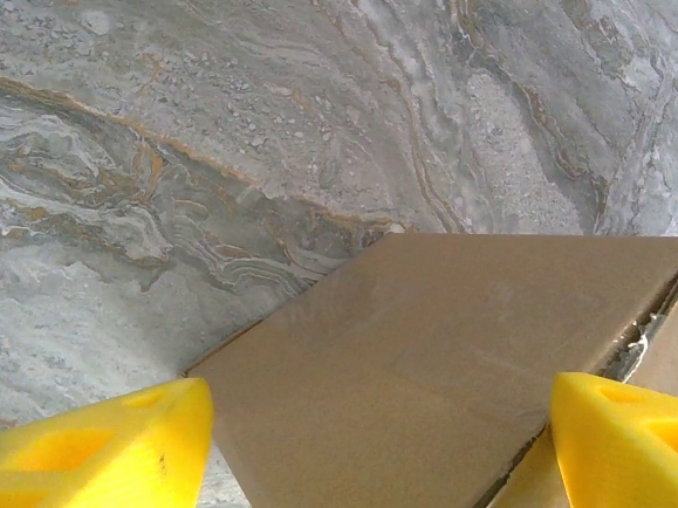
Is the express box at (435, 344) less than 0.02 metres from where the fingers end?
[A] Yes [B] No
[B]
